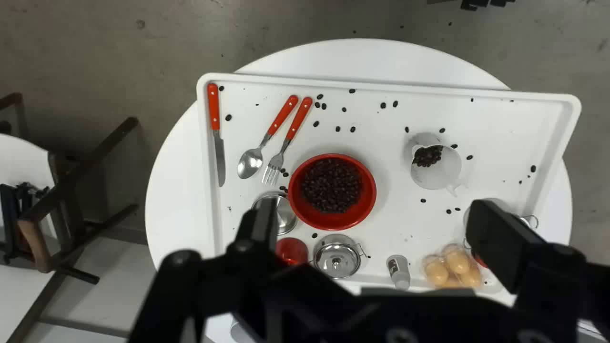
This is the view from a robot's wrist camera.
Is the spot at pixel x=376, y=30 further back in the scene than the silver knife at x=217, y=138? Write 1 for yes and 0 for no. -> 1
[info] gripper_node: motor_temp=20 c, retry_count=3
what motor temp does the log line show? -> the log line shows a motor temp of 20 c.
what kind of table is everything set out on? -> it's a round white table.
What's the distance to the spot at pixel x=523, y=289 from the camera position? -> Approximately 3.6 inches.
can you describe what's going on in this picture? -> a white tray sits on a round white table, holding a red bowl full of dark beans, a clear cup with a few more beans, and a knife, spoon and fork with orange-red handles. loose beans are scattered over the tray, and there are small metal pots and some round tan items in a clear bag near the bottom. black gripper parts cover part of the lower edge.
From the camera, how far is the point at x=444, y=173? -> The point at x=444, y=173 sits about 26.5 inches away.
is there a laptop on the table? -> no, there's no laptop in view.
